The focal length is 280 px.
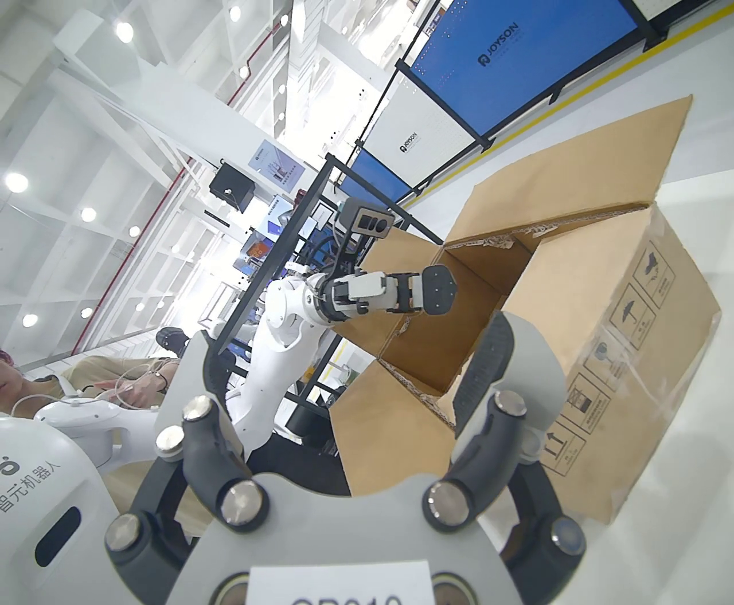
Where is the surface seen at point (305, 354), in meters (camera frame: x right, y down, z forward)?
(-0.096, 0.092, 0.457)

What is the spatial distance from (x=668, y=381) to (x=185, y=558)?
0.36 m

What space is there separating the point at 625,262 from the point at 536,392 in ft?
0.66

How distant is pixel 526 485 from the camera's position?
0.244 feet

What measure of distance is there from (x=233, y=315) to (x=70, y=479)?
589mm

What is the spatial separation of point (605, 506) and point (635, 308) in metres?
0.18

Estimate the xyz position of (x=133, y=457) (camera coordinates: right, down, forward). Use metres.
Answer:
(-0.412, 0.281, 0.472)

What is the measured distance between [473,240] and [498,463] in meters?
0.41

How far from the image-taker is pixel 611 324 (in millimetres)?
199

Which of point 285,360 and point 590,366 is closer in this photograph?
point 590,366

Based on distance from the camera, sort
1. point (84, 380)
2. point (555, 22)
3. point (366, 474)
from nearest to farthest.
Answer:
point (366, 474), point (84, 380), point (555, 22)

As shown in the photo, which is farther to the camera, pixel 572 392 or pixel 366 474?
pixel 366 474

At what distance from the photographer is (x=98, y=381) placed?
0.75m

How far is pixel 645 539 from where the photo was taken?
0.21m

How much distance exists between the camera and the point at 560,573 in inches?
2.19

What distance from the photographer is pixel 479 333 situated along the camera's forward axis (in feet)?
1.70

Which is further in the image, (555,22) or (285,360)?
(555,22)

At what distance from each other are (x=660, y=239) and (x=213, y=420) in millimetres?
314

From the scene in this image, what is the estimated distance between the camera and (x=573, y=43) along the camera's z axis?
1.69 m

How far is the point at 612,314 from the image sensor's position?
0.20 m

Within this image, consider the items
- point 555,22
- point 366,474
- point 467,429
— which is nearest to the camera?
point 467,429

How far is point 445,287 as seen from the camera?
32.4 centimetres

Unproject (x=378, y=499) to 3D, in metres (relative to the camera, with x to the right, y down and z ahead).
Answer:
(0.003, 0.044, 0.060)
